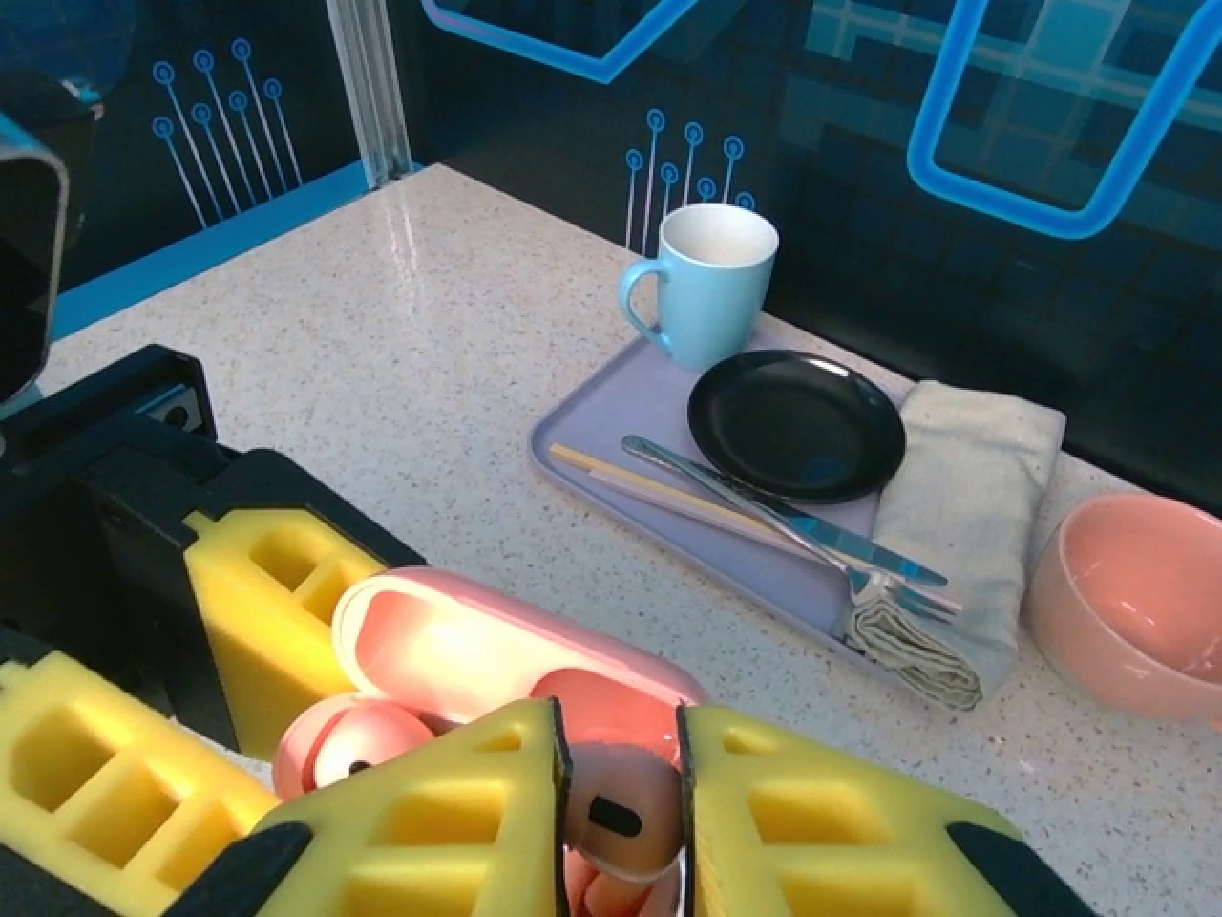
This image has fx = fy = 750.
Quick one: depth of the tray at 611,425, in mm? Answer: About 534 mm from the camera.
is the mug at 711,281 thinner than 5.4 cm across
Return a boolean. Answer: false
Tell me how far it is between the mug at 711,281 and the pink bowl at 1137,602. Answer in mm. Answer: 319 mm or so.
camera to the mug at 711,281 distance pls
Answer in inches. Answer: 20 in, roughly.
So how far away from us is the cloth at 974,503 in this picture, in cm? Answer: Around 47 cm.
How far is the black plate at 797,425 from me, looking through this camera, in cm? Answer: Roughly 53 cm from the viewpoint.
